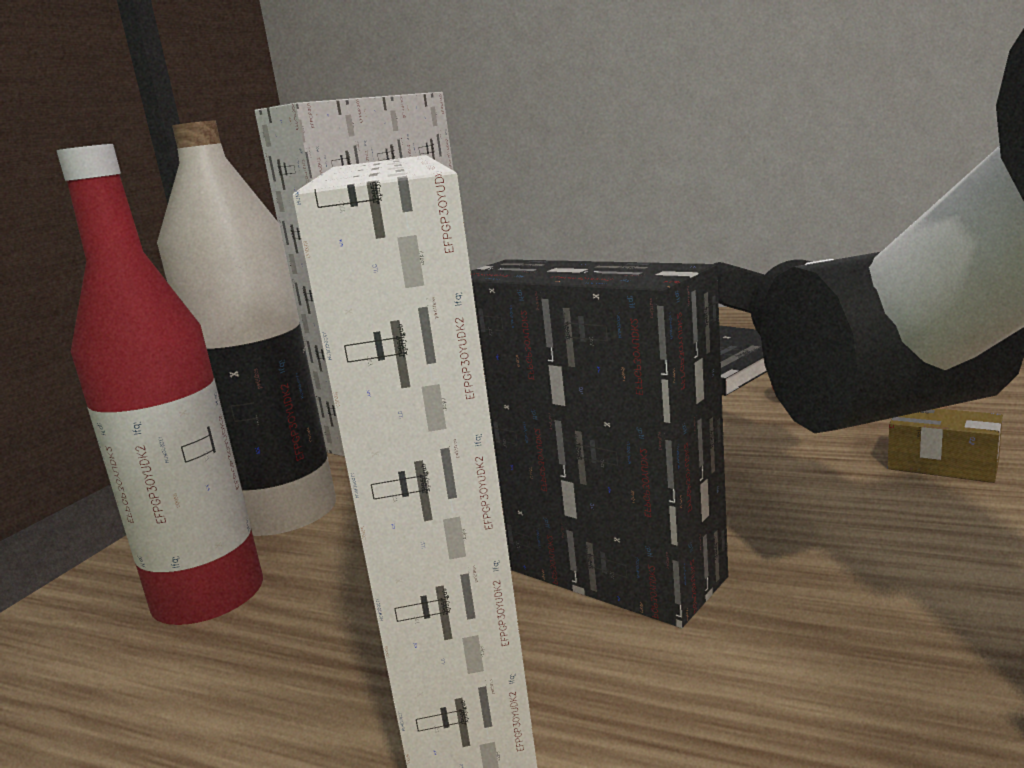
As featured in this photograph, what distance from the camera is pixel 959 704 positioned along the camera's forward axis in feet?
1.25

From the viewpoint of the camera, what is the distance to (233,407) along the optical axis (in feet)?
1.96

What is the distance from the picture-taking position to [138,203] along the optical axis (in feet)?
9.89

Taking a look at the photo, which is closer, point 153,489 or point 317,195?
point 317,195

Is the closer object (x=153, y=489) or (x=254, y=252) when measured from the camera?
(x=153, y=489)

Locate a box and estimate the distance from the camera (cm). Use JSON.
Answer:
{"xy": [608, 427], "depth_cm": 44.5}

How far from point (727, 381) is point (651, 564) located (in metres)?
0.39

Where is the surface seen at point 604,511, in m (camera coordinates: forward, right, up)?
(0.468, 0.054, -0.075)

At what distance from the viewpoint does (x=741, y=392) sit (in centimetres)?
80.5

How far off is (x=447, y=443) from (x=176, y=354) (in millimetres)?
265

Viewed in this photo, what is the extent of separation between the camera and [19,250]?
261.9 cm

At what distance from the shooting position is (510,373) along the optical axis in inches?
18.90

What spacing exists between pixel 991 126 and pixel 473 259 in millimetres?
1966

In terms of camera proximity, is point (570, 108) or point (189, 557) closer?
point (189, 557)

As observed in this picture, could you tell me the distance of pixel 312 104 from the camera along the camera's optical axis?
66.2 centimetres

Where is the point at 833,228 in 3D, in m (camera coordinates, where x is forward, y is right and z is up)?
(2.831, 1.140, 0.551)

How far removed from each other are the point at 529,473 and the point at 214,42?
134.25 inches

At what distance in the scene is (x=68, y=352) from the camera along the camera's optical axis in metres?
2.79
